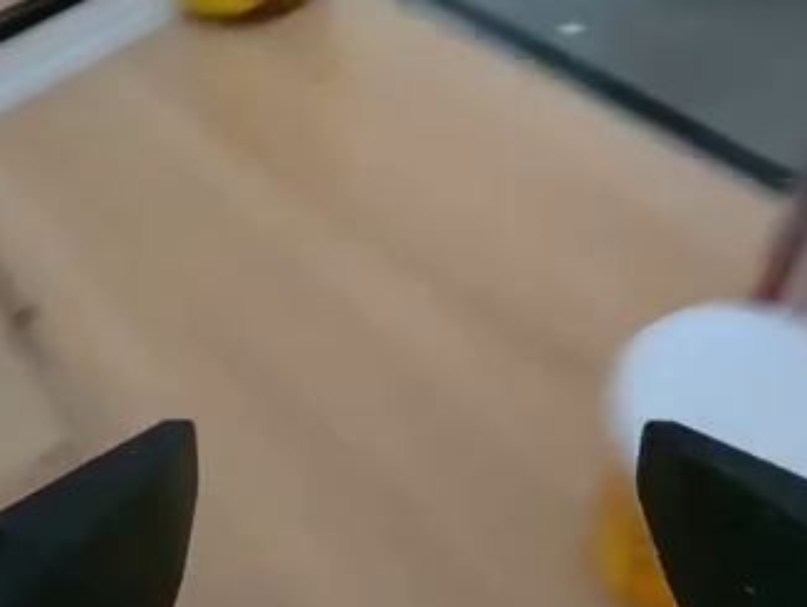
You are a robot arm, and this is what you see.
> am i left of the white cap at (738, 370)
Yep.
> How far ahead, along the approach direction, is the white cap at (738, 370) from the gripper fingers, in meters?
0.034
